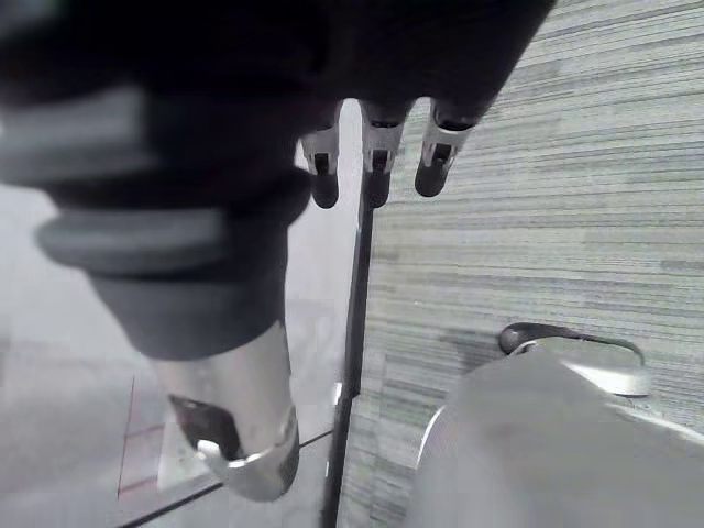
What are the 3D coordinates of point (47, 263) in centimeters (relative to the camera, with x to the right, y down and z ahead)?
(-24.0, -0.9, 26.9)

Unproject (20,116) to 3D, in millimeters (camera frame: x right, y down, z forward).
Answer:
(-40, -20, 40)

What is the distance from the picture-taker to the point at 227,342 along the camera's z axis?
0.060 meters

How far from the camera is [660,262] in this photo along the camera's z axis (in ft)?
1.562

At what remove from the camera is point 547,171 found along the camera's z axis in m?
0.566

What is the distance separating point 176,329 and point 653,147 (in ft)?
2.301

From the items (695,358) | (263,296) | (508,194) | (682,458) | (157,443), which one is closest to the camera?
(263,296)

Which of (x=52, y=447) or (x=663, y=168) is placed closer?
(x=52, y=447)

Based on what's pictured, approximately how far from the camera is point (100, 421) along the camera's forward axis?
30.1 centimetres

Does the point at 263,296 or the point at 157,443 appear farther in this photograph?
the point at 157,443

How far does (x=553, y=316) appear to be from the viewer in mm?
530

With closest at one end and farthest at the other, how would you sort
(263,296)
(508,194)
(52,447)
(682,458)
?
(263,296), (682,458), (52,447), (508,194)

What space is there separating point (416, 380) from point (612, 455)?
0.495 metres

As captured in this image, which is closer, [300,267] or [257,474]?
[257,474]

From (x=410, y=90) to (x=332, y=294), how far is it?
55.5 centimetres

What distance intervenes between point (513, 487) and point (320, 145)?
154 mm

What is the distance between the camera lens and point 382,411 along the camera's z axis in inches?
24.79

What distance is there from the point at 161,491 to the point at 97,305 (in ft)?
0.686

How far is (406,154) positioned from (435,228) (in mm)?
177

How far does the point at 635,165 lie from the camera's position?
50.7 centimetres

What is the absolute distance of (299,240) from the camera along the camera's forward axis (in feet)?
1.764

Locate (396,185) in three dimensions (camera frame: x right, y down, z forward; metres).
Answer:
(0.115, -0.187, 0.697)

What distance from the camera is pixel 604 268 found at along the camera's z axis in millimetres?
508
